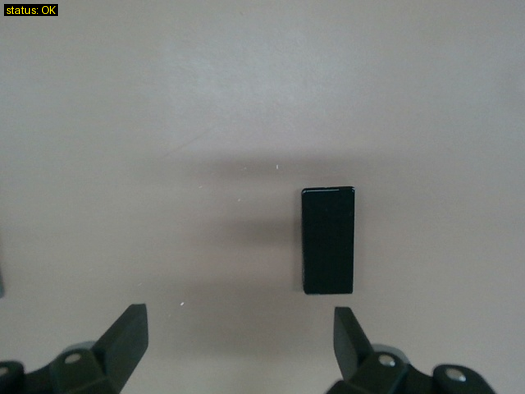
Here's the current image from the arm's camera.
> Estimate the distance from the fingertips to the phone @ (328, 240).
29.9 centimetres
